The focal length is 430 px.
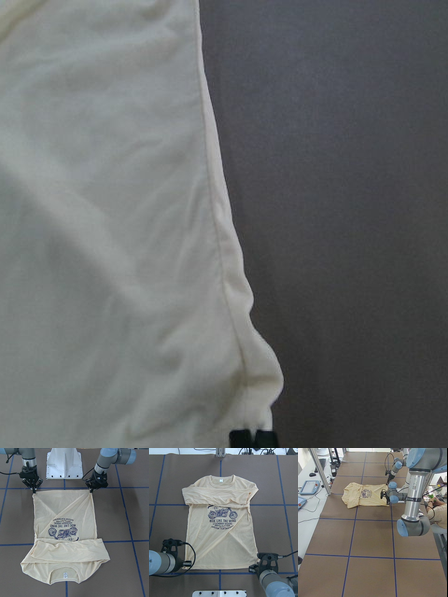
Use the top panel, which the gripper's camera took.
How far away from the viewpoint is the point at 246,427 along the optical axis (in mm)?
157

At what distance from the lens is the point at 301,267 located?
189mm

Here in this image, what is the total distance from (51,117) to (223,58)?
0.311 ft

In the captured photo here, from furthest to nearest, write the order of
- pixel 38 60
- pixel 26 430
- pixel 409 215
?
pixel 38 60 → pixel 409 215 → pixel 26 430

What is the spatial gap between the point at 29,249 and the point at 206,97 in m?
0.110

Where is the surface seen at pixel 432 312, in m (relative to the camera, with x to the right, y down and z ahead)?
(0.087, 0.037, 0.182)

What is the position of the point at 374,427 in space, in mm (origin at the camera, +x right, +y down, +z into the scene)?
(58, 78, 166)

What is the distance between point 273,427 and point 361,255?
0.264 ft

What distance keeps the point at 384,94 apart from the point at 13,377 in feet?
0.705

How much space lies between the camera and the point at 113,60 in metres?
0.227

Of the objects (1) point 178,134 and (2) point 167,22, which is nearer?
(1) point 178,134

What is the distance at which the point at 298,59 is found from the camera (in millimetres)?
231

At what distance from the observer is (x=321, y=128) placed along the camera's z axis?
21.5 cm

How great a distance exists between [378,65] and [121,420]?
0.210m

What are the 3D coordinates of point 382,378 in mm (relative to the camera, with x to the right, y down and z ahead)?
(63, 61, 173)

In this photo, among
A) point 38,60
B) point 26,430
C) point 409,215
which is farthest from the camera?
point 38,60

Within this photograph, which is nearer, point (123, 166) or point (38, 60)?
point (123, 166)

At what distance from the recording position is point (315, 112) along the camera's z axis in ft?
0.716

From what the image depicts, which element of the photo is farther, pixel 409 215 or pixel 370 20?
pixel 370 20

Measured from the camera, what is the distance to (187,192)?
0.199m

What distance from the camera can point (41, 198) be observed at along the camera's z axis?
0.194 metres

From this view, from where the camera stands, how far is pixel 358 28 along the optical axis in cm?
23.9

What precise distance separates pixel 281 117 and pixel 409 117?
64 mm
